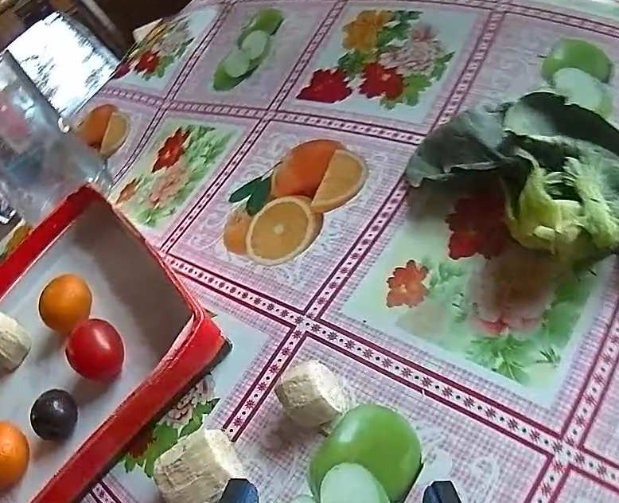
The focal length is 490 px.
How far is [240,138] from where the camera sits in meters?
0.34

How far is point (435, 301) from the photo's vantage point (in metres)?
0.20

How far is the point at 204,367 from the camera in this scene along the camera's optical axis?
0.721ft

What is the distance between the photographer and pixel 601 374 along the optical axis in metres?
0.16

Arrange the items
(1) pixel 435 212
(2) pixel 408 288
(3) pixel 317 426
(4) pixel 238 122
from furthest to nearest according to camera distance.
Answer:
(4) pixel 238 122 → (1) pixel 435 212 → (2) pixel 408 288 → (3) pixel 317 426

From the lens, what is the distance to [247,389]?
211 millimetres

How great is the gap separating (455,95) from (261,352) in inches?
7.16

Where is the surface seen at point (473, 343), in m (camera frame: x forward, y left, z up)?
(0.186, -0.066, -0.035)

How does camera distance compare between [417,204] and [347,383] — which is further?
[417,204]

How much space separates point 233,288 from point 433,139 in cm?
13.2

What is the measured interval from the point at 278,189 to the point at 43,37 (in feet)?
2.40

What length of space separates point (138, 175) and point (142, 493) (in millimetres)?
257

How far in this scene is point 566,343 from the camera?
0.560ft

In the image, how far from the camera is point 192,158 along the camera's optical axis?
1.148 ft

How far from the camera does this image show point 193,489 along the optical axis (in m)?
0.17

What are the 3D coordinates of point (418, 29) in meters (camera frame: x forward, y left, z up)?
(0.304, -0.069, 0.154)

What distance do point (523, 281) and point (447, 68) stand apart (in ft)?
0.51

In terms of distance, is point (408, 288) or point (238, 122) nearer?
point (408, 288)

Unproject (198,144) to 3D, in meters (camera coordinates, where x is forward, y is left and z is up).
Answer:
(0.357, 0.083, 0.083)

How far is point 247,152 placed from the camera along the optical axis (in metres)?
0.32

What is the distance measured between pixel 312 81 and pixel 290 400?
0.23m

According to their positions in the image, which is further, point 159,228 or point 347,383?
point 159,228

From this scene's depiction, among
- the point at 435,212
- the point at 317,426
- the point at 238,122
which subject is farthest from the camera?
the point at 238,122
